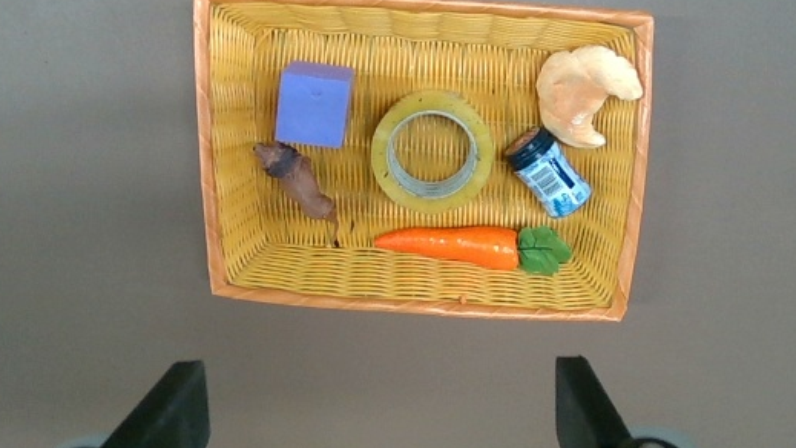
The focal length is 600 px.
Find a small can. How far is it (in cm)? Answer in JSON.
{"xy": [549, 174], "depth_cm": 54.6}
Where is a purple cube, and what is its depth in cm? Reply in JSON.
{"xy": [313, 103], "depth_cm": 52.1}
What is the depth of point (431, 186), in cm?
58.4
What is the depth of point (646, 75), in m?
0.511
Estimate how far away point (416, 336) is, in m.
0.632
